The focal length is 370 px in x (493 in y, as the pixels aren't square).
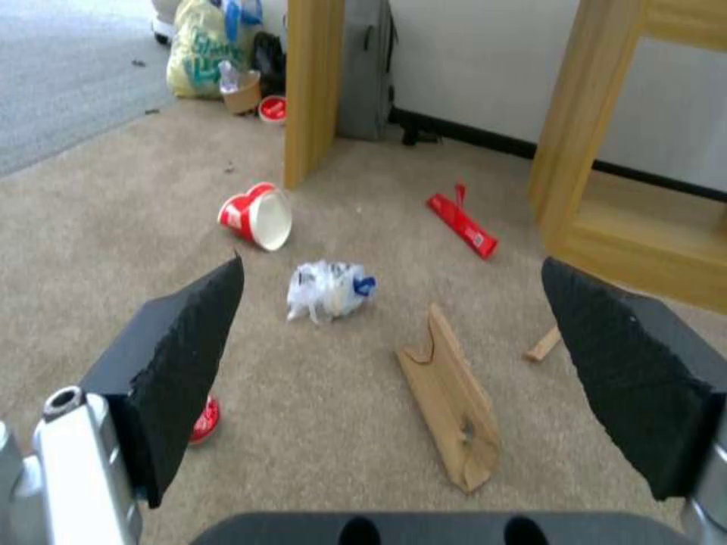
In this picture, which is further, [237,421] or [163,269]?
[163,269]

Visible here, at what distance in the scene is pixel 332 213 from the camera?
903mm

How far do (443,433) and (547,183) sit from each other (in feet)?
2.329

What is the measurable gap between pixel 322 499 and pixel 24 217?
73.7cm

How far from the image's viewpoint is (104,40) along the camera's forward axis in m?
1.738

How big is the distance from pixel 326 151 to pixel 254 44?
18.64 inches

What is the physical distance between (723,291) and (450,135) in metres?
0.892

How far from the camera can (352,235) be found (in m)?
0.844

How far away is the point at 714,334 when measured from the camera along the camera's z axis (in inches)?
30.34

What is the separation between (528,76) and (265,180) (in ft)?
3.248

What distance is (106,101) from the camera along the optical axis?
1.215m

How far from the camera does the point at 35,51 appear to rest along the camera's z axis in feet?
4.781

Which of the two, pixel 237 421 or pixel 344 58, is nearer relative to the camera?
pixel 237 421

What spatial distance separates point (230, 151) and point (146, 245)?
1.402ft

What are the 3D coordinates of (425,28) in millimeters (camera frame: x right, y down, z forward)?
(228, -673, 1330)

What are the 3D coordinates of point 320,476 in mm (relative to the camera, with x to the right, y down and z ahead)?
(-54, 190, 454)

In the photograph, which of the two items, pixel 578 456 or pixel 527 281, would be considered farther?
pixel 527 281

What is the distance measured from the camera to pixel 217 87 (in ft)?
4.348

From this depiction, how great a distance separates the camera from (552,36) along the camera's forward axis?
1.254 metres

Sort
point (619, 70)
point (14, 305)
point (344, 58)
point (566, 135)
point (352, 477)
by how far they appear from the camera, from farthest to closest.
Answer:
1. point (344, 58)
2. point (566, 135)
3. point (619, 70)
4. point (14, 305)
5. point (352, 477)

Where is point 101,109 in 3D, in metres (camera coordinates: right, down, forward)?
(-0.839, -0.394, 1.160)

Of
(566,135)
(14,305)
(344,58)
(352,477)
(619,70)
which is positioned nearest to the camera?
(352,477)

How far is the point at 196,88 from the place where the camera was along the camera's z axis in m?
1.314
